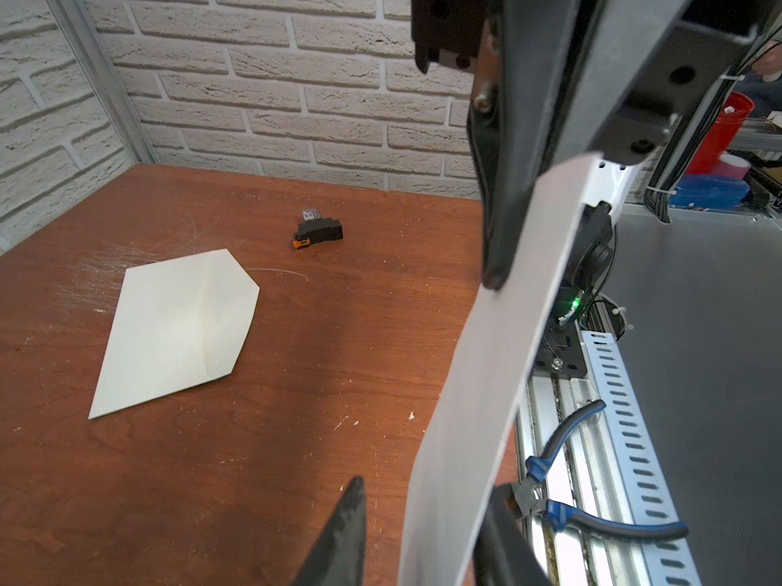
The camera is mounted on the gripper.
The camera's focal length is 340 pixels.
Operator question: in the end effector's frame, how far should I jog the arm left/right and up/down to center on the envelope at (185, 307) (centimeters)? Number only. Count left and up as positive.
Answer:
28.9, -11.4
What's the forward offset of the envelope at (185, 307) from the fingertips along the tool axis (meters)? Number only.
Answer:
0.317
